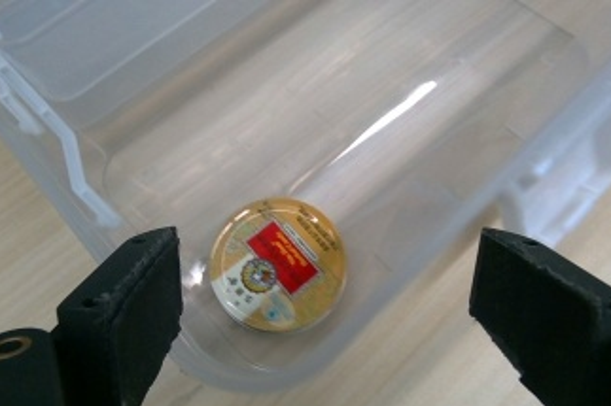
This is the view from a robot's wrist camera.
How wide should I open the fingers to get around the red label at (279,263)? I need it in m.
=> Approximately 0.015 metres.
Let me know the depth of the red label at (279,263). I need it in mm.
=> Approximately 208 millimetres.
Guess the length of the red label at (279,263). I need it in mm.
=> Approximately 34 millimetres.
